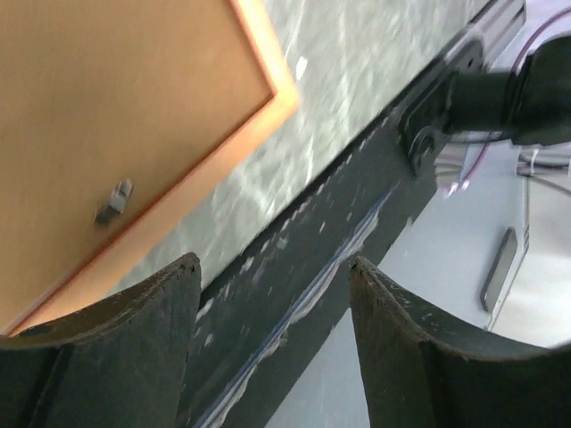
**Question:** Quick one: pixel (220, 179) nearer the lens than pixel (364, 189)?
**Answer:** Yes

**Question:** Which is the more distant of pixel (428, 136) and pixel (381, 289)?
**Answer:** I'd go with pixel (428, 136).

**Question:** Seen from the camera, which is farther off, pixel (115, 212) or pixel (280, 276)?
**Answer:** Pixel (280, 276), by depth.

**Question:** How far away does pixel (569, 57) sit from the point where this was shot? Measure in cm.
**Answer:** Around 31.0 centimeters.

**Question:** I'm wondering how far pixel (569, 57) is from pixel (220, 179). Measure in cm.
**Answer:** I'd say 30.4 centimeters.

